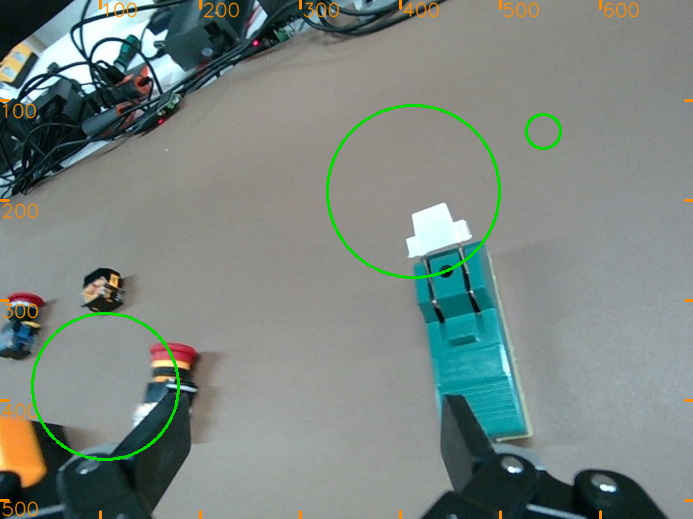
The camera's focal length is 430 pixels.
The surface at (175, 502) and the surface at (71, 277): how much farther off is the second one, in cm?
about 24.1 centimetres
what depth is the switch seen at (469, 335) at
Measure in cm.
about 24.2 centimetres
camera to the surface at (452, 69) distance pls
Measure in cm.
about 40.0 centimetres
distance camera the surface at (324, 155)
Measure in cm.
about 43.2 centimetres
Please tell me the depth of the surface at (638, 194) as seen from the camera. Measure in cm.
about 26.5 centimetres
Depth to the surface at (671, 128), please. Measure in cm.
about 27.4 centimetres
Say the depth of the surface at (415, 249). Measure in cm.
about 26.3 centimetres
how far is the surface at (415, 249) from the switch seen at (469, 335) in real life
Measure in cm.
about 6.0 centimetres
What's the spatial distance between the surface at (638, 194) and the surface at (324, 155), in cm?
about 27.2 centimetres
